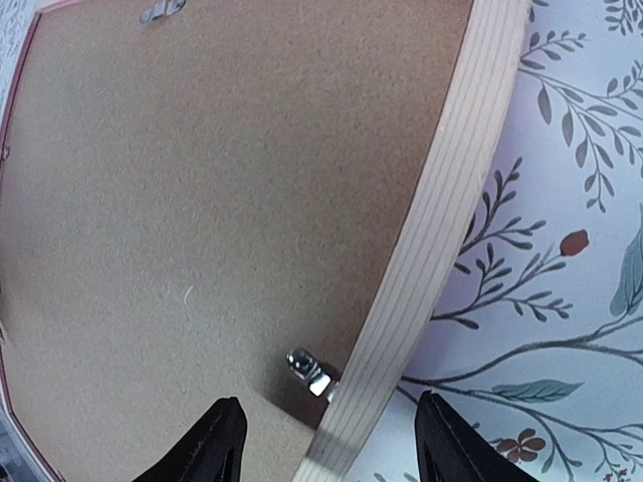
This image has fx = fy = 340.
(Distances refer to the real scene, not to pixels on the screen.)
| point [257, 364] / point [561, 221] distance | 104 millimetres |
| point [163, 29] / point [434, 36] distance | 111 millimetres |
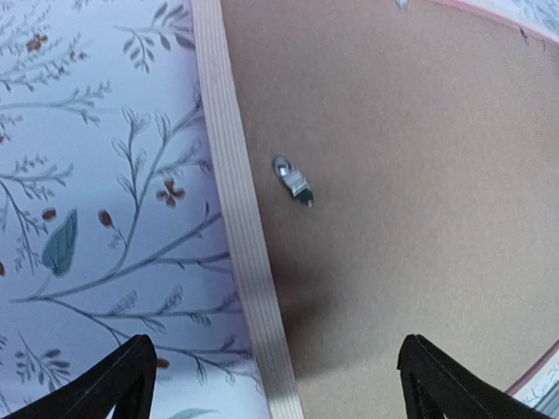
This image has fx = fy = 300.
| point [139, 401] / point [282, 163] distance | 112 millimetres |
| point [201, 68] / point [305, 19] distance | 70 millimetres |
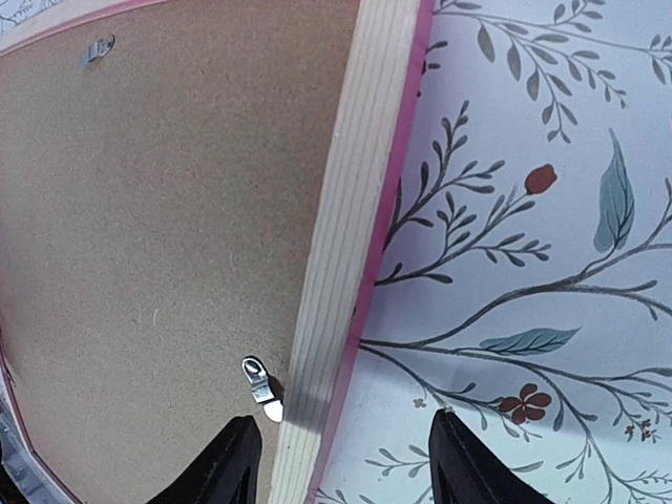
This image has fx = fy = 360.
| point [591, 295] / point [249, 383] distance | 117 millimetres |
| point [311, 85] / point [76, 228] distance | 136 millimetres |
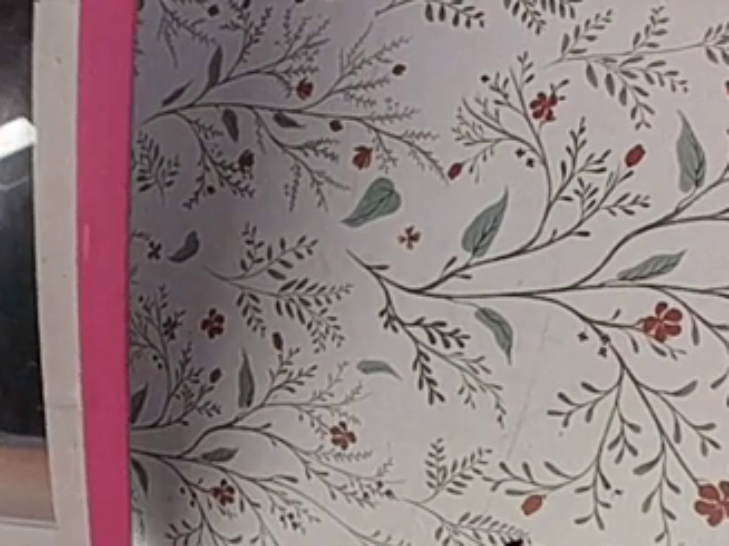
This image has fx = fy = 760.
| point [475, 527] / point [235, 54] distance | 291 millimetres |
| point [484, 170] / point [598, 188] distance | 54 millimetres |
